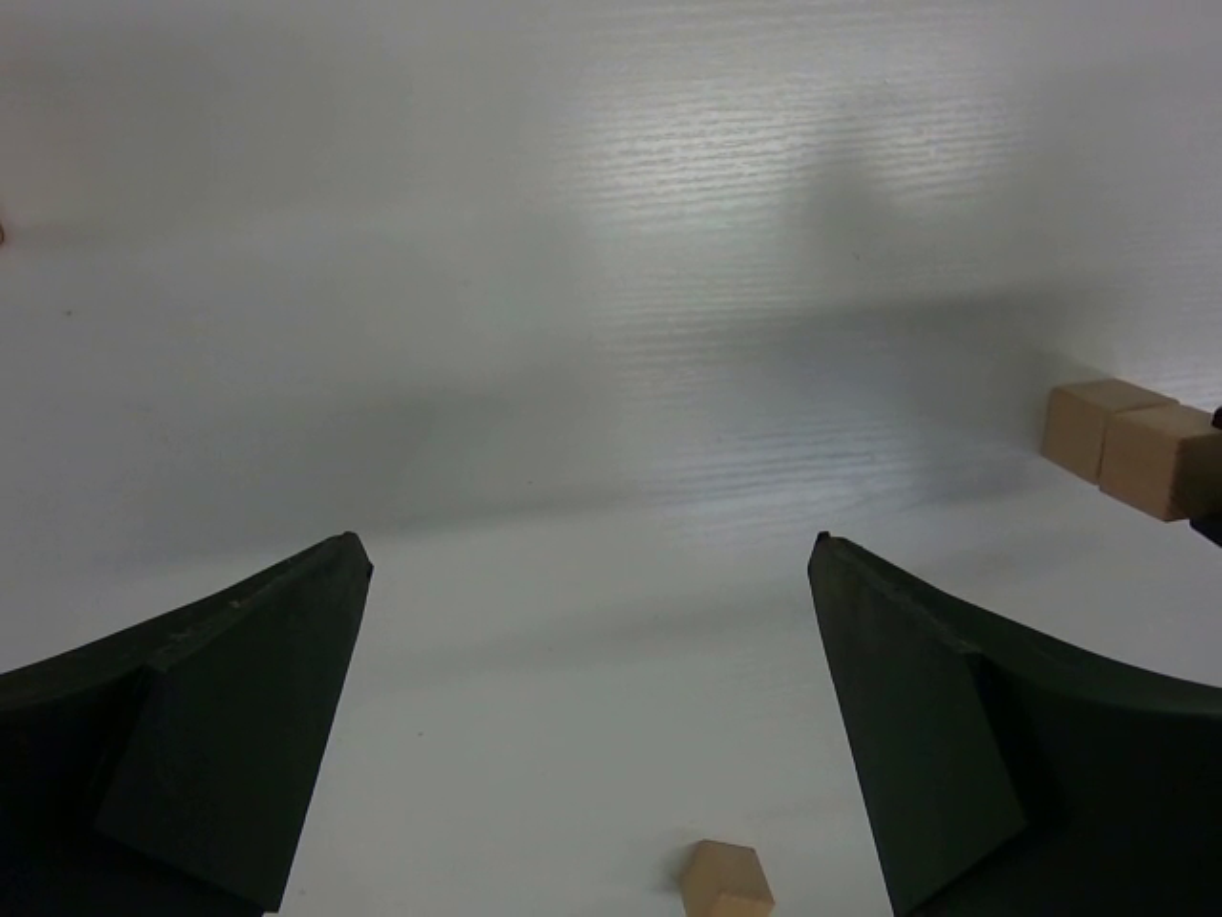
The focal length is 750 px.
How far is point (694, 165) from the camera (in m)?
0.236
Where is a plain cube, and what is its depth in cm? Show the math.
Location: (1159, 449)
Endpoints: (1160, 407), (1160, 518)
Apparent size = 518 - 407 = 111 px
True size ≈ 3.8 cm
Depth = focal length * true size / apparent size = 750 * 3.8 / 111 = 25.7 cm
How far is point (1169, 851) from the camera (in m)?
0.058
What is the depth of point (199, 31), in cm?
20.2
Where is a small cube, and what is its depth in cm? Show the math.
Location: (722, 883)
Endpoints: (680, 878), (764, 878)
Apparent size = 764 - 680 = 84 px
True size ≈ 4.0 cm
Depth = focal length * true size / apparent size = 750 * 4.0 / 84 = 35.7 cm
